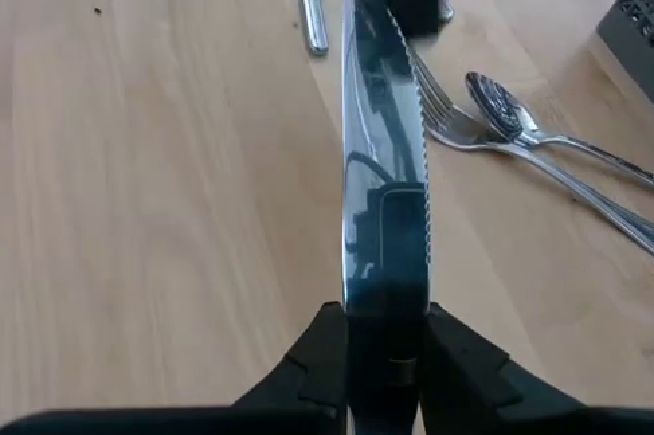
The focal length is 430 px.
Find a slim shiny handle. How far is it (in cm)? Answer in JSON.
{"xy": [316, 49], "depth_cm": 23.5}
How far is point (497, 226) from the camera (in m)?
0.202
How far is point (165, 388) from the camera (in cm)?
14.9
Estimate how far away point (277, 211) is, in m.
0.188
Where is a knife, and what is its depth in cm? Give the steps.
Pixel: (387, 216)
Opposite edges: (344, 240), (429, 240)
Span in pixels = 429 - 344 = 85 px
Physical span: about 1.7 cm
Distance from the camera = focal length * physical span / span in pixels = 430 * 1.7 / 85 = 8.6 cm
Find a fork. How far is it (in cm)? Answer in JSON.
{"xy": [453, 126], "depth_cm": 22.4}
